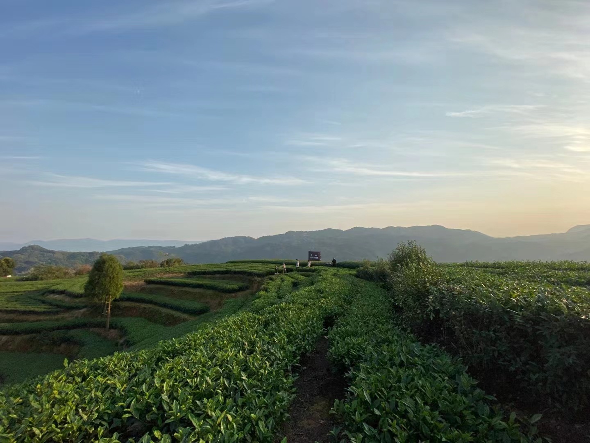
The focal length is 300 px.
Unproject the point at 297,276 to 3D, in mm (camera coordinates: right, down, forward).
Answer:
(220, 5376, 28859)

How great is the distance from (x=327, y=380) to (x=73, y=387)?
492cm

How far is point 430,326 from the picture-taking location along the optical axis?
7988 millimetres

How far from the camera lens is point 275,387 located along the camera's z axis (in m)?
5.04

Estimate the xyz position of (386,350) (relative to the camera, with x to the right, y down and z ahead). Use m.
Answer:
(1.76, 2.48, 5.70)

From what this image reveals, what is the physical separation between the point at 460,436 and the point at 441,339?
13.5ft

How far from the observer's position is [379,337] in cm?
682

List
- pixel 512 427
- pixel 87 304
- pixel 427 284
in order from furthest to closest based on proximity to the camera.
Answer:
1. pixel 87 304
2. pixel 427 284
3. pixel 512 427

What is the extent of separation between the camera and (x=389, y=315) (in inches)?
384

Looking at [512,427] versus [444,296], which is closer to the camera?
[512,427]

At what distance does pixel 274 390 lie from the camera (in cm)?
492

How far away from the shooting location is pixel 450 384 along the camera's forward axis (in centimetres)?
436

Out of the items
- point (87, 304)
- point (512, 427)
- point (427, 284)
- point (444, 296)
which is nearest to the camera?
point (512, 427)

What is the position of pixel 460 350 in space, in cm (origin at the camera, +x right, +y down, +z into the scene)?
(334, 260, 596)

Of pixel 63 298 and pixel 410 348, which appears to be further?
pixel 63 298

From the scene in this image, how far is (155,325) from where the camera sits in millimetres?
22625

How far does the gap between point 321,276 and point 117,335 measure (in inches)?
634

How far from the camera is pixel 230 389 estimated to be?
455 centimetres

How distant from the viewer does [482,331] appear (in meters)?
5.37

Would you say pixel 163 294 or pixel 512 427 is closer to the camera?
pixel 512 427

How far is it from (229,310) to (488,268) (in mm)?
17370

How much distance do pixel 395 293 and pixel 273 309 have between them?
533 centimetres

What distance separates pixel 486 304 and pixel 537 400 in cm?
153
